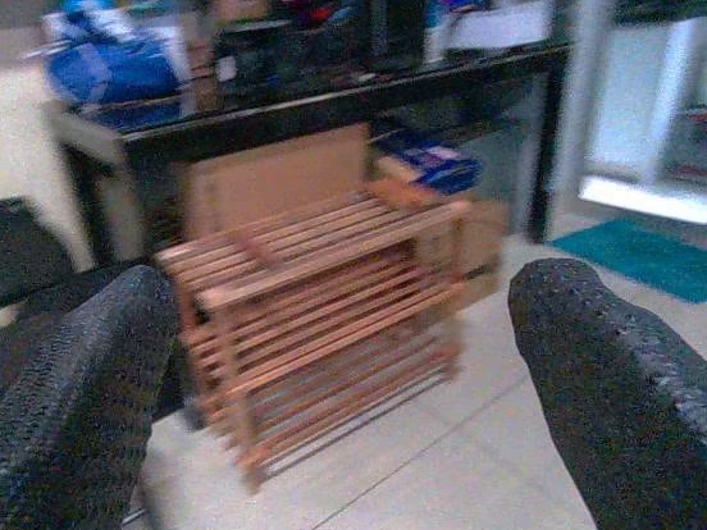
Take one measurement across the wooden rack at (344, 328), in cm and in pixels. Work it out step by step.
Physical size ≈ 56.0 cm
Opposite edges: (194, 374), (457, 294)
Apparent size = √((457 - 194)² + (374 - 294)²) = 275 px
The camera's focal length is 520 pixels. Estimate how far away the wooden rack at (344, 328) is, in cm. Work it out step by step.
Depth = focal length · physical size / apparent size = 520 · 56.0 / 275 = 105.9 cm
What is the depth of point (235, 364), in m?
0.855
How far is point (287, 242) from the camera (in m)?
0.964
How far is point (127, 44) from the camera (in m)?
1.151
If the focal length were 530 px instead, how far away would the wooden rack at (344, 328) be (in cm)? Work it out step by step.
Depth = focal length · physical size / apparent size = 530 · 56.0 / 275 = 107.9 cm
